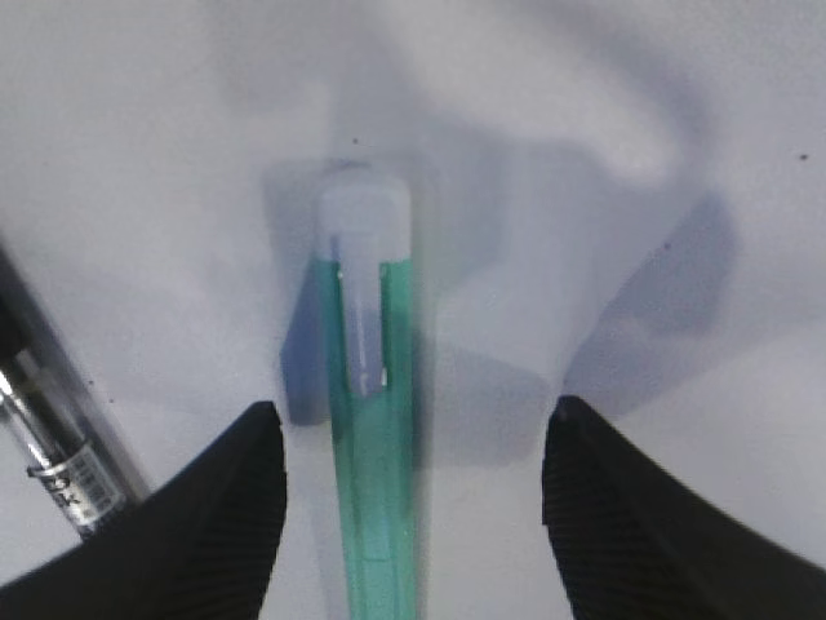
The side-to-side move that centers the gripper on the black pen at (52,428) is 69 mm to the left.
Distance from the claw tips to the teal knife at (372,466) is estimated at 11 mm.
